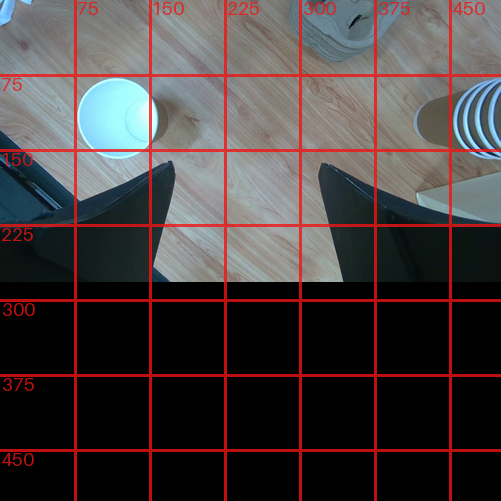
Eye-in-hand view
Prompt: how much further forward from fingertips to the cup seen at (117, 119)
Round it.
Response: ~0.16 metres

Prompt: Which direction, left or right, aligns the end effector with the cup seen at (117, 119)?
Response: left

